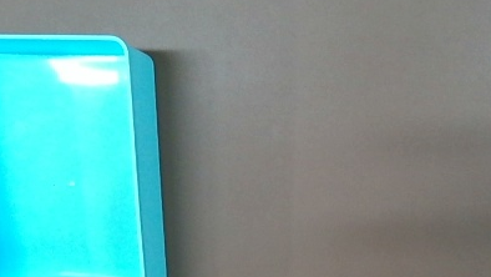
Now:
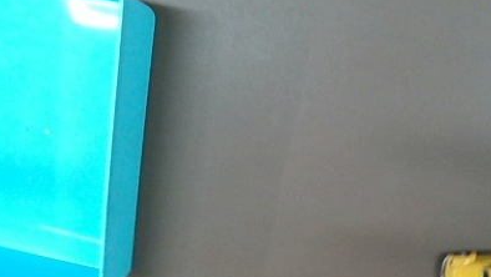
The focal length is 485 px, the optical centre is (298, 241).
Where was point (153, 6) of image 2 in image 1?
[150, 53]
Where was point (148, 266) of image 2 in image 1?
out of view
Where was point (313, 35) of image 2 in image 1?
[297, 51]
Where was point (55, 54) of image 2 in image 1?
[68, 113]
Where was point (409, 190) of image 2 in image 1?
[411, 173]
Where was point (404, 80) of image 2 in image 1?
[387, 75]
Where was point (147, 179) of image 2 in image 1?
[170, 209]
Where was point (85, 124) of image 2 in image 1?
[105, 170]
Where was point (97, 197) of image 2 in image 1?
[127, 235]
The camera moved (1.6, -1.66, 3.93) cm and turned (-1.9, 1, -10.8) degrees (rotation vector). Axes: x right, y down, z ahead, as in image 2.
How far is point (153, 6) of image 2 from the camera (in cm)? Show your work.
In image 1: (150, 53)
Lens distortion: small
Without the rotation = (150, 53) rotated by (1.9, -1, 10.8) degrees = (179, 8)
Disparity in x = 179 - 153 = 26 px
Pixels from centre = 179 - 298 = -119 px
Depth = (focal length × move right - pixels from centre × move ahead) / disparity = (485 × 1.6 - (-119) × 3.93) / 26 = (776 - (-467.67)) / 26 = 1243.67 / 26 = 47.8 cm
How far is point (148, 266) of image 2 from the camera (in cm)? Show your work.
In image 1: out of view, so can't triangulate
Depth ≈ 57.9 cm
